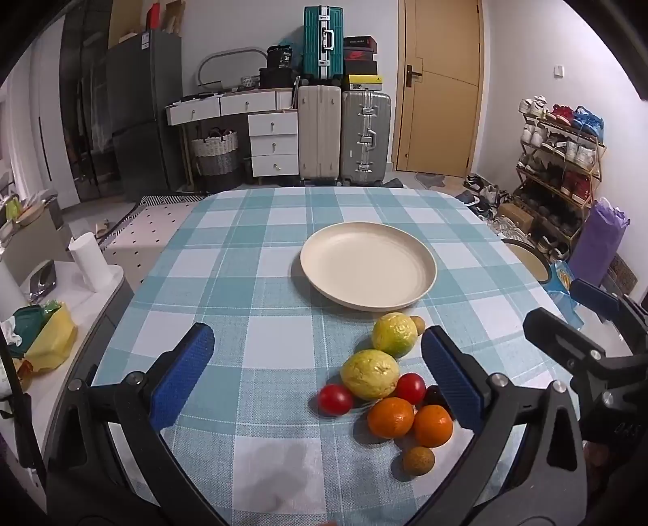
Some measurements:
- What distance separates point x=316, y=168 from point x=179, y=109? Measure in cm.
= 126
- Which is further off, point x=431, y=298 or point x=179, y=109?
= point x=179, y=109
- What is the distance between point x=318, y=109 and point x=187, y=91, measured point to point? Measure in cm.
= 132
